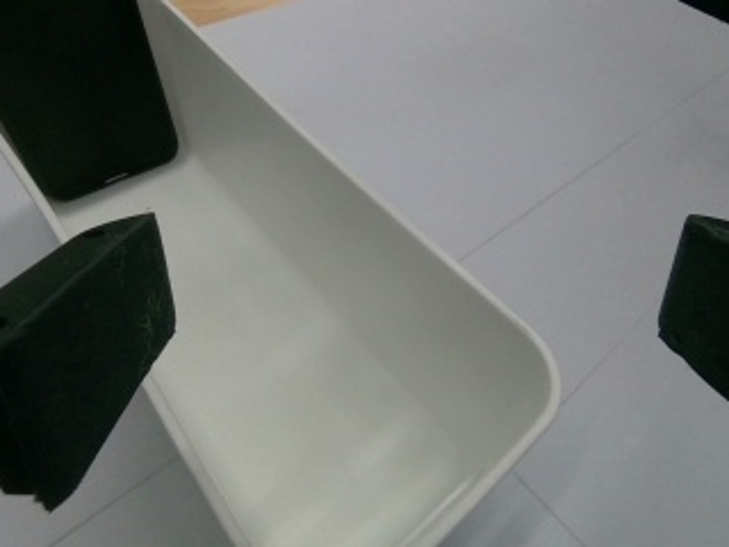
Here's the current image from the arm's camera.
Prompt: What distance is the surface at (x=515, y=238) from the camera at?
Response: Roughly 0.299 m from the viewpoint.

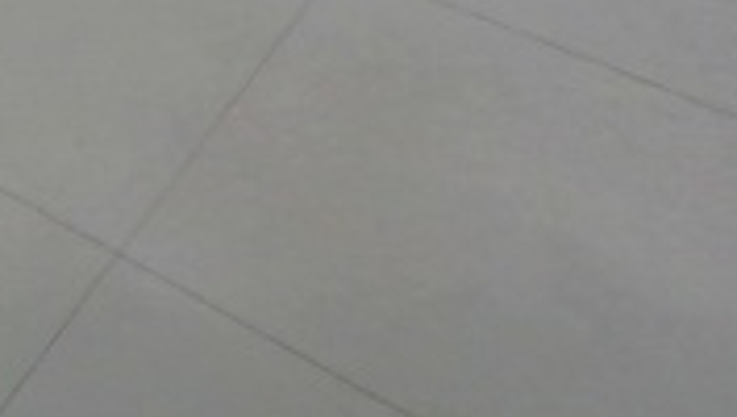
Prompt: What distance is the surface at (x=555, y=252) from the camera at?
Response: Roughly 0.191 m from the viewpoint.

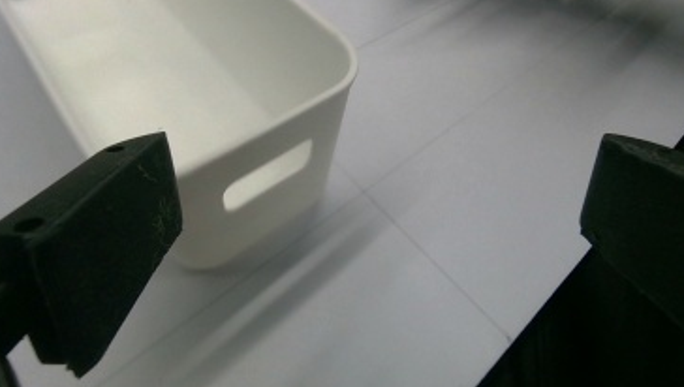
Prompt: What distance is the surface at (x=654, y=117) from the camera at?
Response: Roughly 0.291 m from the viewpoint.

